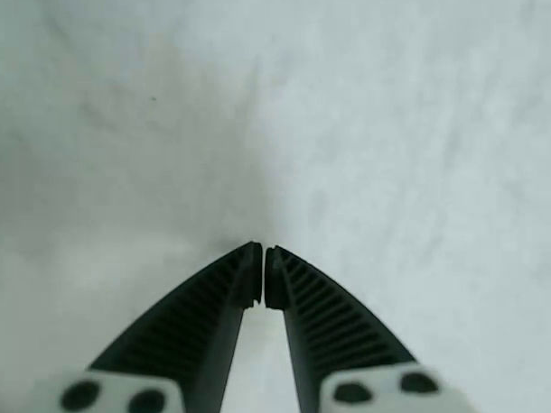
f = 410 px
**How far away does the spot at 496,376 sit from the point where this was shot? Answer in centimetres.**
approximately 15.5 cm

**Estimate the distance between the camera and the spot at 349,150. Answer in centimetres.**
approximately 12.8 cm

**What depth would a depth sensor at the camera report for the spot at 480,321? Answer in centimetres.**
approximately 14.7 cm

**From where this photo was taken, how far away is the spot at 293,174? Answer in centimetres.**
approximately 12.9 cm

